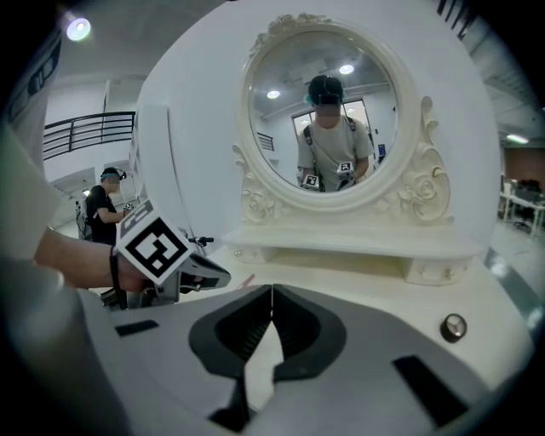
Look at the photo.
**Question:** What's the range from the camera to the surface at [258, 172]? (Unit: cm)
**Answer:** 41.6 cm

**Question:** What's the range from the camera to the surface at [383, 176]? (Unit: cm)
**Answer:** 24.3 cm

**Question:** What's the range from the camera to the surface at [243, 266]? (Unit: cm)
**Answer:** 40.8 cm

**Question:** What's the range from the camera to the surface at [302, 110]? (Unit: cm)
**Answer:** 31.8 cm

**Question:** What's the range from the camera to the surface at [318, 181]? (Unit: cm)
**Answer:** 36.6 cm

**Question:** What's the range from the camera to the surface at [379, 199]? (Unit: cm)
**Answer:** 27.0 cm

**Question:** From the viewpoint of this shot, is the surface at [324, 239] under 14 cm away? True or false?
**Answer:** False

